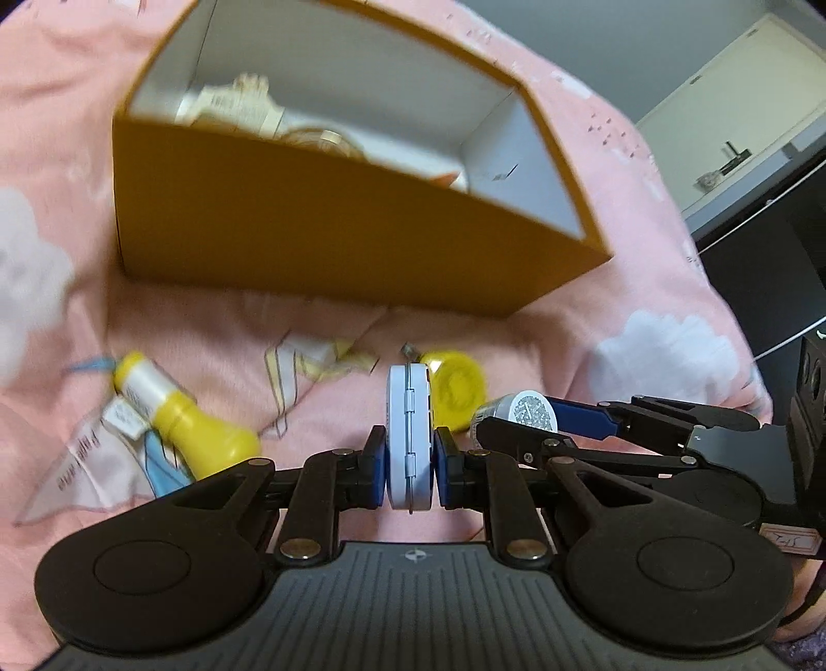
Question: If you measured the flat white tin with a tape, what would you get along its longest side, in inches?
Answer: It comes to about 2.1 inches.

Question: Measure the width of the flat white tin from the image. Use inches.
Answer: I'd put it at 0.6 inches.

Question: Could you check which is nearer to the camera, the yellow bottle or the flat white tin?
Answer: Looks like the flat white tin.

